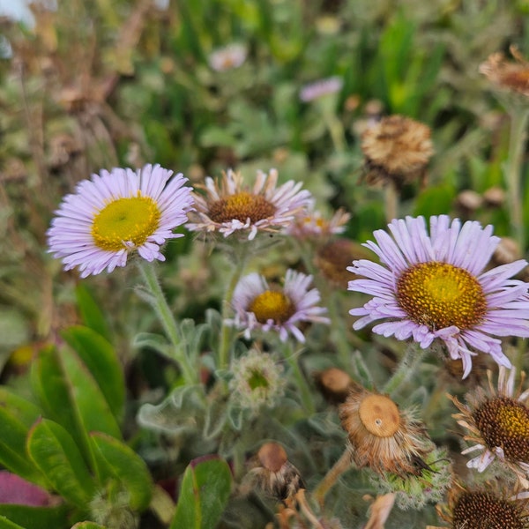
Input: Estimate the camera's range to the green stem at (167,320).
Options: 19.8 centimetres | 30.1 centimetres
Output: 19.8 centimetres
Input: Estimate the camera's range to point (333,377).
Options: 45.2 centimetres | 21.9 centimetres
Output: 21.9 centimetres
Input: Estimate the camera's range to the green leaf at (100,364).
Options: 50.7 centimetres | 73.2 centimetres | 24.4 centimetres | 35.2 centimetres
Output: 24.4 centimetres
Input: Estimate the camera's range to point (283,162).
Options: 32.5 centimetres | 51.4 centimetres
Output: 32.5 centimetres
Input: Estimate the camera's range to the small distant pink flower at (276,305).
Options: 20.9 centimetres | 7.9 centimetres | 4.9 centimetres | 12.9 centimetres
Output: 20.9 centimetres
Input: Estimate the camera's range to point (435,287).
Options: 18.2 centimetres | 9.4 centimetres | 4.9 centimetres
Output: 18.2 centimetres
